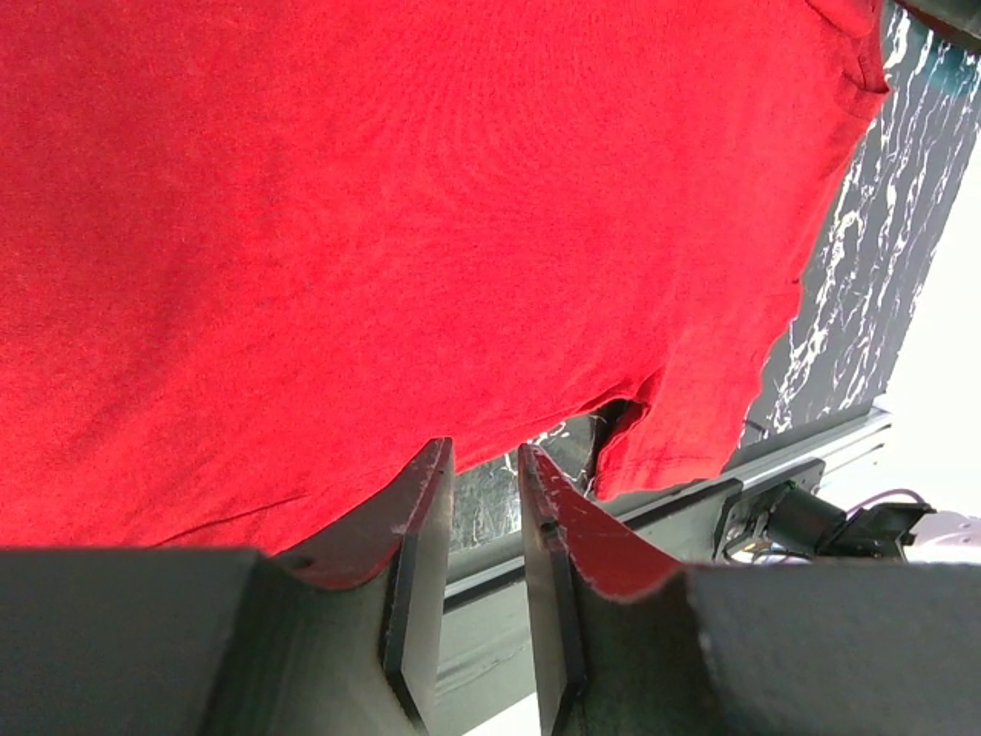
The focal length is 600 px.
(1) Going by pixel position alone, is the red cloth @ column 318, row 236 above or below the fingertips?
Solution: The red cloth @ column 318, row 236 appears above the fingertips in the photo.
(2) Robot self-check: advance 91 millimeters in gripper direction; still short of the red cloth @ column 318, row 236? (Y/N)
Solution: Y.
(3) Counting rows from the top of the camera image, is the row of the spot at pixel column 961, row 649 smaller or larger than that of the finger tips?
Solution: The row number is larger for the spot at pixel column 961, row 649.
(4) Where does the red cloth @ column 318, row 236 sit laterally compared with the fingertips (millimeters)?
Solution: 70 millimeters to the left, approximately.
